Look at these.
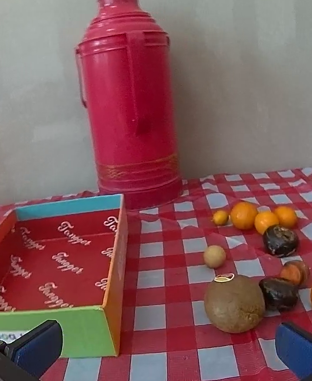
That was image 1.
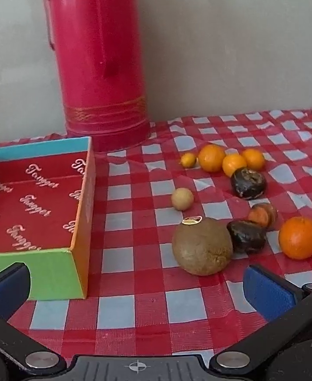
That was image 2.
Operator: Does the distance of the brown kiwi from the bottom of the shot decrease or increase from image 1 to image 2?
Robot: increase
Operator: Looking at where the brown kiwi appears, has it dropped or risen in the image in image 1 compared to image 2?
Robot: dropped
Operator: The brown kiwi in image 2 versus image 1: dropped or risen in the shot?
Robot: risen
